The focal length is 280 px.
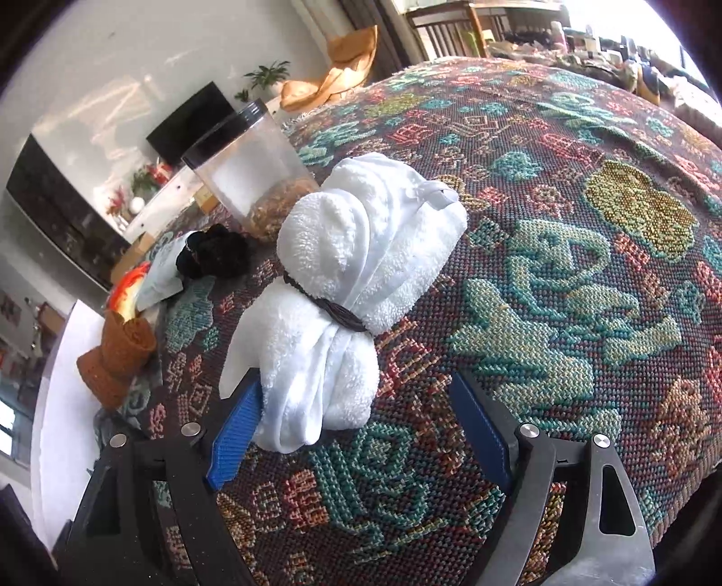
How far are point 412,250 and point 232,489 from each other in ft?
0.569

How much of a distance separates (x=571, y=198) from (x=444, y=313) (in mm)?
129

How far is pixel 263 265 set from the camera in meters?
0.238

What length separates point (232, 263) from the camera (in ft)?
0.742

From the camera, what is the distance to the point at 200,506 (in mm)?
42

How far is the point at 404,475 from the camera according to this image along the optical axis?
0.104 meters

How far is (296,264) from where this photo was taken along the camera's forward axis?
118mm

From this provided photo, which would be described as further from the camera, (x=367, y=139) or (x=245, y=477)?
(x=367, y=139)

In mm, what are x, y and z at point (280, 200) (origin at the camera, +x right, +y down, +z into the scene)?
(-66, -84, 222)

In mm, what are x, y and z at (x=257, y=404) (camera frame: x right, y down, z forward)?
(-40, 43, 102)

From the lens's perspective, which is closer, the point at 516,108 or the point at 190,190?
the point at 516,108

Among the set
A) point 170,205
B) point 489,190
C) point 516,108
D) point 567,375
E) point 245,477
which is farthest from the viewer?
point 170,205

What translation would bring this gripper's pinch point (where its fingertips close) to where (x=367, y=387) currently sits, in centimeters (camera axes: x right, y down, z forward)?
(0.3, 0.3, -1.0)

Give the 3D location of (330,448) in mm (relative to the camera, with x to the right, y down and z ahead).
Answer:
(-14, 76, 126)

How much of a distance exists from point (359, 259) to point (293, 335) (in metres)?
0.041

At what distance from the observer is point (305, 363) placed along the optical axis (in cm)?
11.1

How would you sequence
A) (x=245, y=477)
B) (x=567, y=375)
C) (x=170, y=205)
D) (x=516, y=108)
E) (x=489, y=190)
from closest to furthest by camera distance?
(x=567, y=375), (x=245, y=477), (x=489, y=190), (x=516, y=108), (x=170, y=205)

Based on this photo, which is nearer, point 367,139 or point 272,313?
point 272,313

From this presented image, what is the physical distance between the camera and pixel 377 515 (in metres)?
0.097

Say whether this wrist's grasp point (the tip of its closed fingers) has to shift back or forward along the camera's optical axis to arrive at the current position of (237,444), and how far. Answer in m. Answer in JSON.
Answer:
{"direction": "back", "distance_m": 0.050}

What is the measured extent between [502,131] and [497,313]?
206 millimetres

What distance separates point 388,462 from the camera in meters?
0.110

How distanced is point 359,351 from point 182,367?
191 millimetres

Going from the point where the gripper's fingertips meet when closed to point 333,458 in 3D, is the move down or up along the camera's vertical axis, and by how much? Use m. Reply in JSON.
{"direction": "down", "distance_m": 0.043}

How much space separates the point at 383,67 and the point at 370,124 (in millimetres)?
2402

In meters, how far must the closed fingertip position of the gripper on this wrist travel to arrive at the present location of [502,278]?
0.090

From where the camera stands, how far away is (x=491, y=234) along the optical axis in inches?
6.02
